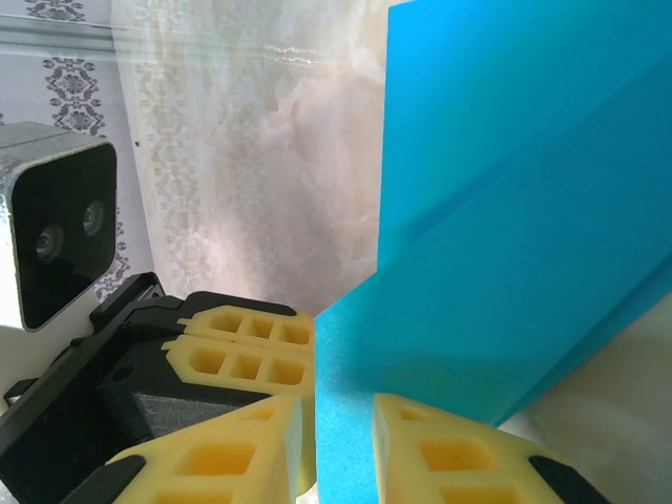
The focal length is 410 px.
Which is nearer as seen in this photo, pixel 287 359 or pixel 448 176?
pixel 448 176

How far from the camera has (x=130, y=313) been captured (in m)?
0.14

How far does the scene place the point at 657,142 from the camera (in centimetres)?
6.1

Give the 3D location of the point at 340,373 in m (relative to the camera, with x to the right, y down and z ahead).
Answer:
(0.001, 0.027, 0.095)

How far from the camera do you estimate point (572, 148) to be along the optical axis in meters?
0.07

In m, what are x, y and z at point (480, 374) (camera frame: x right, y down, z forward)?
(0.027, 0.022, 0.077)

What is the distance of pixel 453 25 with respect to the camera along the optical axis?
0.09m

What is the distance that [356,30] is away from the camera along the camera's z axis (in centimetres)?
11.9

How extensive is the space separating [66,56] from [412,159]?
0.72 metres

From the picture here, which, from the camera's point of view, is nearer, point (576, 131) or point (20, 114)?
point (576, 131)

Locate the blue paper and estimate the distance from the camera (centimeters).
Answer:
[504,211], 7.2 centimeters

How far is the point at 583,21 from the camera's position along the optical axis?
66mm

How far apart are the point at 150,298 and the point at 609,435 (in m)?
0.14

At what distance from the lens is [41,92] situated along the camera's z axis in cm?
60.7

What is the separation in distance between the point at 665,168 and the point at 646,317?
0.02 m

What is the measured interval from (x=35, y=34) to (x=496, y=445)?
0.79 metres

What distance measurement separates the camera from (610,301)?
0.07m

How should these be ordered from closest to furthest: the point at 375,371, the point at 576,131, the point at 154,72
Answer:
the point at 576,131 → the point at 375,371 → the point at 154,72
